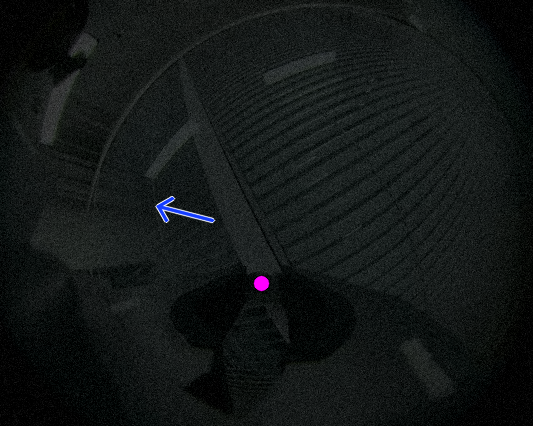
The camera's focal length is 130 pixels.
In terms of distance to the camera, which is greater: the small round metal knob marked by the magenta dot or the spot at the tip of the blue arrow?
the spot at the tip of the blue arrow

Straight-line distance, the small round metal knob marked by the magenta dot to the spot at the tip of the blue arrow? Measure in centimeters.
24.5 centimetres

